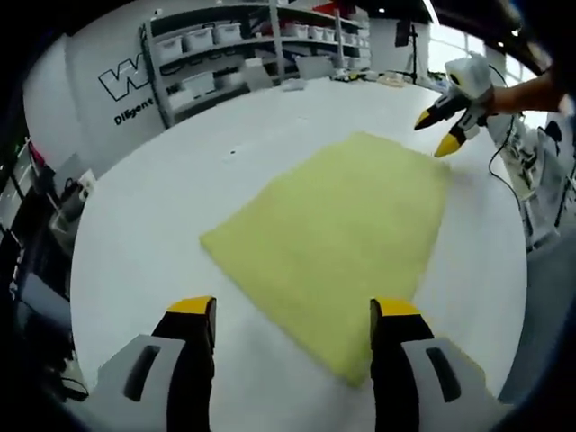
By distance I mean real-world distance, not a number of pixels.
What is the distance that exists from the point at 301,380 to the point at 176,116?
8.347 feet

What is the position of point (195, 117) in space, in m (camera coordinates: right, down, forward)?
(-0.436, -0.447, 0.707)

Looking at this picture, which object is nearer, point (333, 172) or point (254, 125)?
point (333, 172)

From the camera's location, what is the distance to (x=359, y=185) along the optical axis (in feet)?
0.82

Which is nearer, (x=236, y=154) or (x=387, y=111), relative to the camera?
(x=236, y=154)

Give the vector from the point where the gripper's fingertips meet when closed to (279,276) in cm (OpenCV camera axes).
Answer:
(-0.9, 0.7, 5.0)

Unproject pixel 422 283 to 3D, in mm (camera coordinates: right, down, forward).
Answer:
(131, 68, 150)

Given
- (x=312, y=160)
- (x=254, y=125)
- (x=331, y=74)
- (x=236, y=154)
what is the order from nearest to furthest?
(x=312, y=160) → (x=236, y=154) → (x=254, y=125) → (x=331, y=74)

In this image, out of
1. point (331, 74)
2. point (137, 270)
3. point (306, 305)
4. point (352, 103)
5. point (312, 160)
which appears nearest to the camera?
point (306, 305)

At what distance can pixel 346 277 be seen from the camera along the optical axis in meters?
0.17

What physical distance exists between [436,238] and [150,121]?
2.63 metres

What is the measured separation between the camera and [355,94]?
0.69 m

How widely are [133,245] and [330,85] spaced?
3.597 ft

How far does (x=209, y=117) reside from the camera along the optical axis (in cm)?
64.0

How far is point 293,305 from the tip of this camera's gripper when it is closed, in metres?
0.04

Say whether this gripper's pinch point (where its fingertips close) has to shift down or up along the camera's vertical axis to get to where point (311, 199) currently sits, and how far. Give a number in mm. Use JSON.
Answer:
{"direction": "up", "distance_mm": 71}

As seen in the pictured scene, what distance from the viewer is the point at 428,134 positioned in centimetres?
38.3

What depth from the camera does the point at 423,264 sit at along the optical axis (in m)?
0.16

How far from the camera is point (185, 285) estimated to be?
0.18 meters

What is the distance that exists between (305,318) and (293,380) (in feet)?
0.19

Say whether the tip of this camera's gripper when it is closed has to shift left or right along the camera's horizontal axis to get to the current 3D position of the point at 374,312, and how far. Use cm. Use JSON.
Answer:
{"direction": "right", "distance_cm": 4.9}

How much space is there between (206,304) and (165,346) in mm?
41

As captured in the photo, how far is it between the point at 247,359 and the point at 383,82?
1511mm

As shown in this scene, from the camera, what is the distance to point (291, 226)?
0.704 ft

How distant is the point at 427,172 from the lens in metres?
0.27

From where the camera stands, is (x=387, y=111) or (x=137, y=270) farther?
(x=387, y=111)

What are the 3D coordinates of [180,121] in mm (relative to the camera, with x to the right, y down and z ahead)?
(-1369, -1165, 1852)
